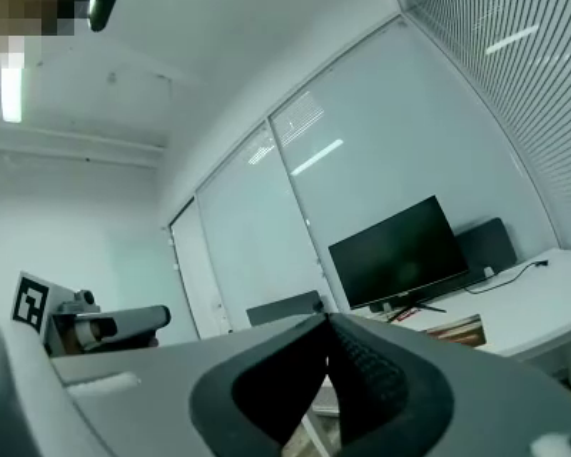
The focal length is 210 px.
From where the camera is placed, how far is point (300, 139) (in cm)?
139.2

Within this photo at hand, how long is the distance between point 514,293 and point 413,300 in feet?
1.631

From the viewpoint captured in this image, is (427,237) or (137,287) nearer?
(427,237)

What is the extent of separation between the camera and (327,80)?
122.5 centimetres

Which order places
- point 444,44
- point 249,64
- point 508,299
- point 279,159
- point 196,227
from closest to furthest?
1. point 508,299
2. point 444,44
3. point 279,159
4. point 249,64
5. point 196,227

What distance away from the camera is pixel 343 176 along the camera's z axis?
119.9cm

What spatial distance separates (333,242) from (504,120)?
3.611ft

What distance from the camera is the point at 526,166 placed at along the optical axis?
0.552 meters

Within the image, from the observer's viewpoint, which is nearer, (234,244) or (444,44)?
(444,44)

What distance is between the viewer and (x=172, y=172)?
2.765m

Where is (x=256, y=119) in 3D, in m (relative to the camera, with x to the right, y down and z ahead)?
(-0.259, -0.867, 1.639)

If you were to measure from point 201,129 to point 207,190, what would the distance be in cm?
69.9

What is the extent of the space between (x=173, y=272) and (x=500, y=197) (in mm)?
3332

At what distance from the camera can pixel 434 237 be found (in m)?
0.742

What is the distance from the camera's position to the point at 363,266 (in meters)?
0.979

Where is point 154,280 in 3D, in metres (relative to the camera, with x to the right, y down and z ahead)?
(-1.679, 0.665, 2.656)

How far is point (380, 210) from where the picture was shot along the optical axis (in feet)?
3.496

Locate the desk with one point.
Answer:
(564, 287)
